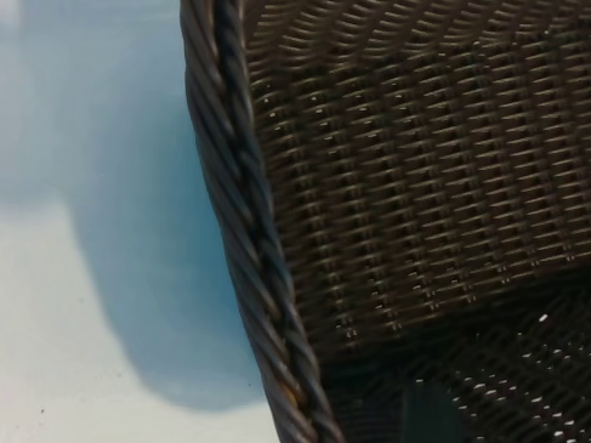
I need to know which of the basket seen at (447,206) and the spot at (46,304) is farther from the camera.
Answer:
the basket seen at (447,206)
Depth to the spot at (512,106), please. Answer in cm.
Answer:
22.6 cm
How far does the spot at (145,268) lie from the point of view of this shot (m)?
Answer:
0.192 m
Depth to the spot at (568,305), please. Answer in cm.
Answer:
22.4 cm
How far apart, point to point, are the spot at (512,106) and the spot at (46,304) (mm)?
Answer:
169 mm
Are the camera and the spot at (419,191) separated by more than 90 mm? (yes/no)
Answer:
yes
